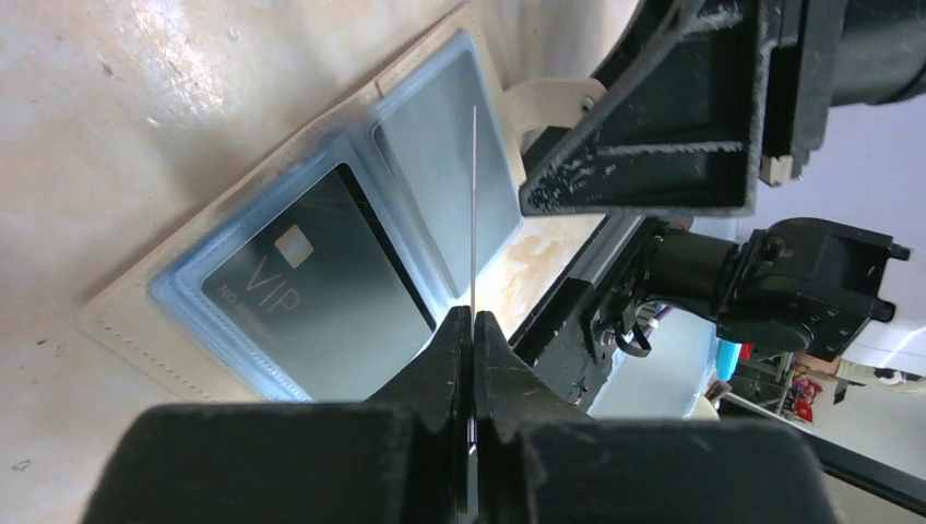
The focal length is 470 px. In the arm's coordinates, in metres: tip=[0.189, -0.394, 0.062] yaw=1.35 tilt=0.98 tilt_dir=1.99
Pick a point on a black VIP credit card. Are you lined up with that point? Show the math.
Black VIP credit card: at (313, 289)
Where the gripper would land if lowered straight down: (380, 287)
Offset right in the picture ≈ -0.027 m
Offset up in the picture ≈ 0.008 m
Picture right, in the arm's axes = (cos(yaw), sin(yaw)) = (cos(1.35), sin(1.35)) = (0.219, 0.976)
Picture up, in the arm's axes = (-sin(yaw), cos(yaw)) = (-0.976, 0.219)
Move = offset right * picture right + offset up * picture up = -0.027 * (0.219, 0.976) + 0.008 * (-0.976, 0.219) = (-0.014, -0.025) m
Goal = tip + move = (0.189, -0.394) + (-0.014, -0.025) = (0.175, -0.419) m
Distance to move = sqrt((-0.014)^2 + (-0.025)^2) = 0.029 m
Lined up (within 0.02 m)? 0.029 >= 0.02, so no
